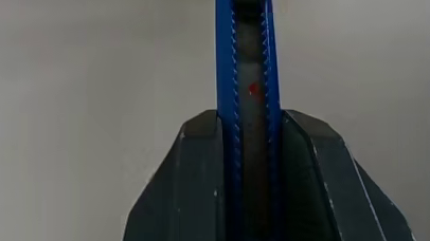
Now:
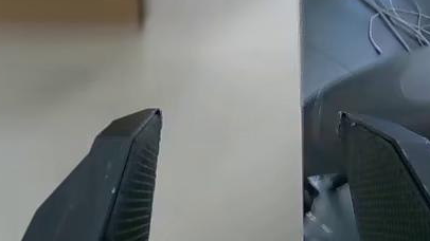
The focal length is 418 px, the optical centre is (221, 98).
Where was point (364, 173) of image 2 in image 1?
on the gripper
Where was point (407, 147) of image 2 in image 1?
on the gripper
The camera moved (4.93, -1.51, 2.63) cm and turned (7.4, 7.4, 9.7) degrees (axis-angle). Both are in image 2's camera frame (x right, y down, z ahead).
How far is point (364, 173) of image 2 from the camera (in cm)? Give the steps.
In image 1: it moves with the camera, so can't triangulate
Estimated depth ≈ 8.9 cm
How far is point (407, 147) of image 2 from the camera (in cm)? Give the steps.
In image 1: it moves with the camera, so can't triangulate
Estimated depth ≈ 7.6 cm
